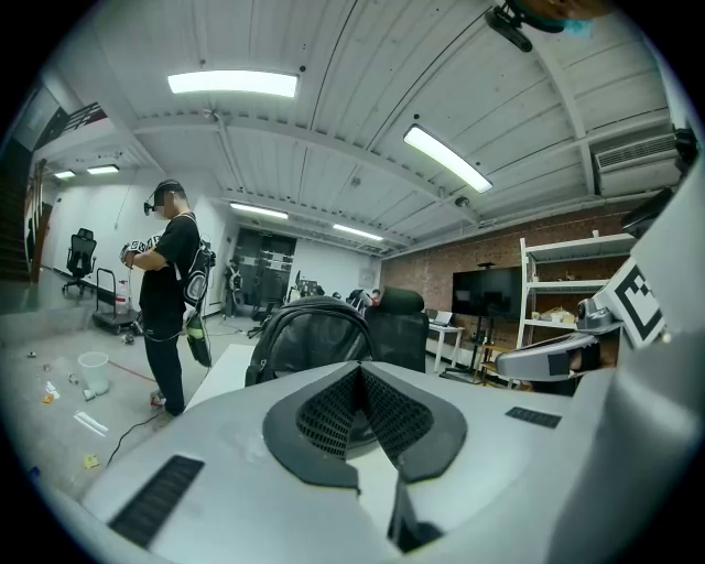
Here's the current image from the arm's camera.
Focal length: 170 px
need distance the wall screen at pixel (488, 291) to the point at (398, 195)
Use m. Digits only.
2.10

need distance the point at (253, 145) to the point at (369, 279)
Use m. Digits only.
4.35

need distance the point at (397, 261) to the point at (480, 259)
Use m. Digits only.
2.53

need distance the point at (239, 312) to the point at (284, 267)
Use m. Digits only.
1.71

So how far away from us is the point at (480, 259) in this picture in m? Digits only.
2.56

Quick one: depth of the wall screen at pixel (488, 291) in m? Digits only.
2.11

Which one's nearer, the point at (239, 312) or the point at (253, 145)?
point at (253, 145)

Can you tell how far the point at (369, 279) is from the camera in m? Digits only.
5.20

